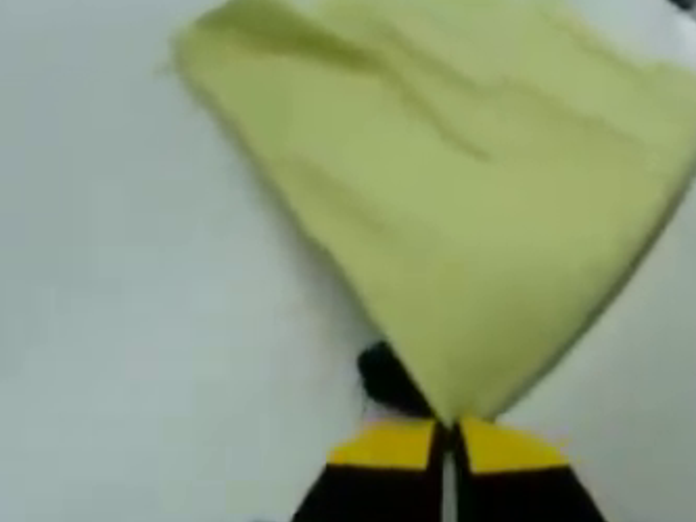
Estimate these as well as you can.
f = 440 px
How far would I have to move to get from the yellow garment at pixel (458, 174) to the spot at pixel (327, 483) in a straight line?
I'd say 0.121 meters.
How far would I have to move to get from the spot at pixel (492, 289) to the spot at pixel (153, 193) in a straight line?
I'd say 0.127 meters.
How far would I have to move to get from the spot at pixel (538, 249) to the spot at pixel (354, 270) in a straight line?
I'd say 0.068 meters.
How far would I have to move to get from the spot at pixel (352, 389) to the spot at pixel (596, 349) in a straight line?
I'd say 0.101 meters.
Could you estimate how far the spot at pixel (352, 389) is from the camera?
The spot at pixel (352, 389) sits about 0.135 meters away.
In this photo, does the spot at pixel (596, 349) lie less than 0.1 meters from the point the shot was taken from?
No
Looking at this photo, what's the depth of the spot at pixel (327, 483)?
Its depth is about 0.083 meters.
